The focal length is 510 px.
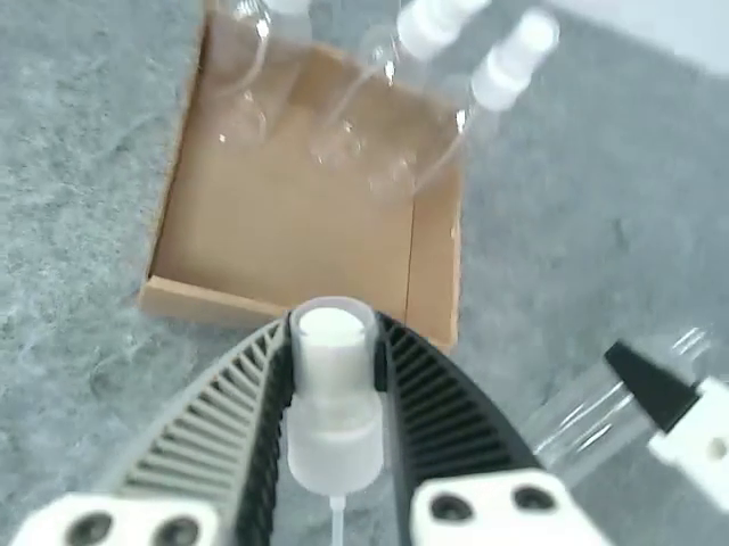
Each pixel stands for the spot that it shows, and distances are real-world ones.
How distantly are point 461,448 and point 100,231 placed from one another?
240mm

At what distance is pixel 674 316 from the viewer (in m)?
0.440

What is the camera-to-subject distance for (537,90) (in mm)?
444

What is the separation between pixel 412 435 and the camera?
0.094m

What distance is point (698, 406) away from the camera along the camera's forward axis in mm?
236

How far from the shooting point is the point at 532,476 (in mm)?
79

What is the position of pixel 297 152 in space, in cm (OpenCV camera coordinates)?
(-4.2, -7.7, 32.8)

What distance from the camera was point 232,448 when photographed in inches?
3.48

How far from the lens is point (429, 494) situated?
76mm

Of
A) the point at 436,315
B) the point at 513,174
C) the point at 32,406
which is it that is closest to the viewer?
the point at 32,406

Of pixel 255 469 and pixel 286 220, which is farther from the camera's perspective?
pixel 286 220

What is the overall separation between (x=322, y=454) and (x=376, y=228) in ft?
0.729

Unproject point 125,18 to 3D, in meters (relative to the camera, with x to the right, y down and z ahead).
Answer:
(-0.142, -0.153, 0.308)

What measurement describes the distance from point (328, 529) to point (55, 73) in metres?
0.286

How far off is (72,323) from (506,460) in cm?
23.1

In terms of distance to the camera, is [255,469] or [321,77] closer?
[255,469]

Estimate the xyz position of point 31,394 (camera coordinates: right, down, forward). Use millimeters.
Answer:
(-150, 54, 233)

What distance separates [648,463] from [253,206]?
1.110ft

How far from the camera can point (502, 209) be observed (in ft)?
1.274

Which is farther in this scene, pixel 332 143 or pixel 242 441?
pixel 332 143

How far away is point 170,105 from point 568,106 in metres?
0.336

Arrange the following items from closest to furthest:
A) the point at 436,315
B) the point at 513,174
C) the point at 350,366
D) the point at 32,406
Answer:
the point at 350,366 → the point at 32,406 → the point at 436,315 → the point at 513,174

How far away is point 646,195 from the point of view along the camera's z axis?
46.8 centimetres
